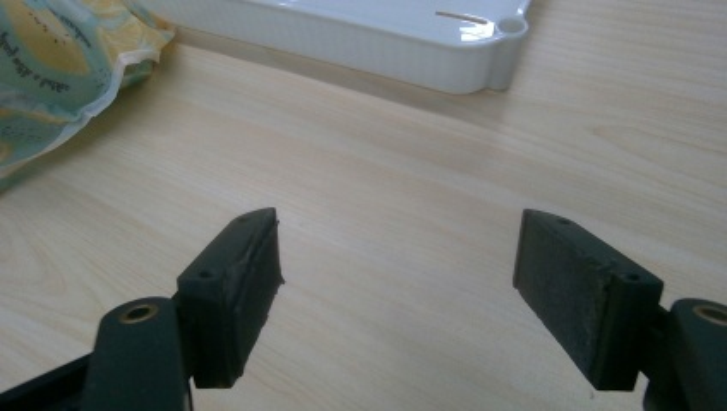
Is pixel (530, 175) nearer the camera than pixel (220, 127), or is it the reverse?
pixel (530, 175)
Say whether the bag near (60, 59) sits closer to the lens than pixel (510, 213) does. True or false?
false
Judge whether pixel (667, 93) lies more than 40 centimetres away from the camera. True or false?
false
Depth reading at pixel (366, 91)?
22.9 centimetres
What distance is pixel (698, 110) from the camera at?
19.4 centimetres
Need depth of pixel (69, 184) from the camera.
22.2 centimetres
